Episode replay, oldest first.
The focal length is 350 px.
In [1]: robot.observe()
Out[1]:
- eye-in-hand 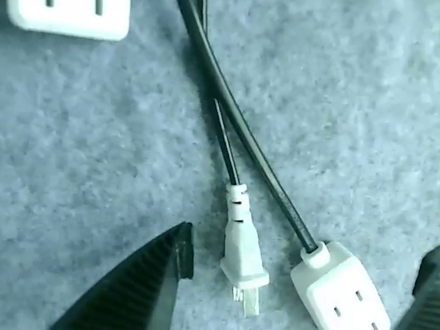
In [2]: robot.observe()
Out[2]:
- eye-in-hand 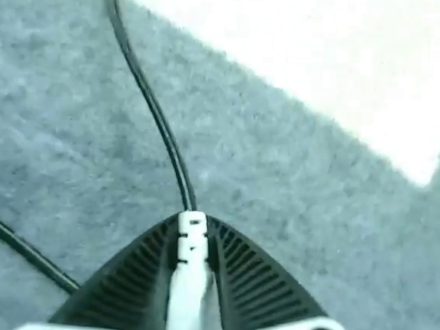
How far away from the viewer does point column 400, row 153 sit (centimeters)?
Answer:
20.1
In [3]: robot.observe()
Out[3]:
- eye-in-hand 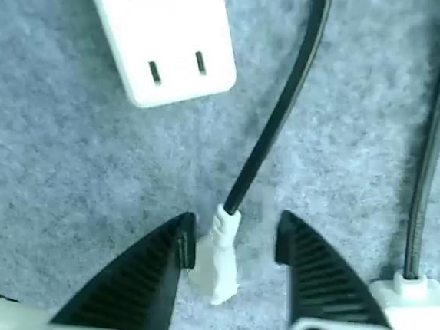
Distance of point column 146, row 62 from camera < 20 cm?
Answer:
yes
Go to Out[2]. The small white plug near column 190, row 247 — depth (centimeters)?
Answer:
11.3
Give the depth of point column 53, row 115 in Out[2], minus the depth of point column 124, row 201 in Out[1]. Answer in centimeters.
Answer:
2.3
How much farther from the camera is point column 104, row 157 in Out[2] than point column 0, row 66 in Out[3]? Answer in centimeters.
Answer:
4.5
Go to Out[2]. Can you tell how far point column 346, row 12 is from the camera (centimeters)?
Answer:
19.4
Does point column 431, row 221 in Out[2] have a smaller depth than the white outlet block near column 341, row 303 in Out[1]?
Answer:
no
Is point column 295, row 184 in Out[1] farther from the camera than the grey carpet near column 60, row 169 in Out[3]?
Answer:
yes
